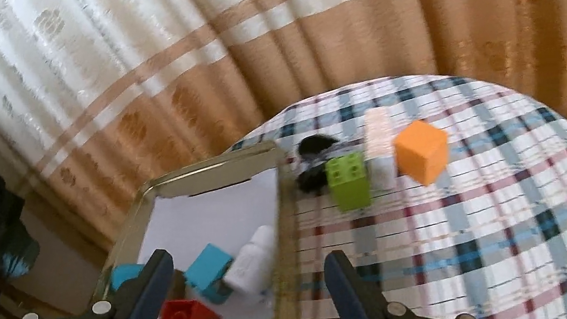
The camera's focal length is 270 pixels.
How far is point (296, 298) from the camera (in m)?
0.19
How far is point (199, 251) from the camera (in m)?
0.28
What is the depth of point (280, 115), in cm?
38.7
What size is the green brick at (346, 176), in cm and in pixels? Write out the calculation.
Actual size: about 4.9 cm
Endpoints: (341, 156), (355, 209)
Apparent size = sqrt((355 - 341)^2 + (209 - 156)^2) = 55 px
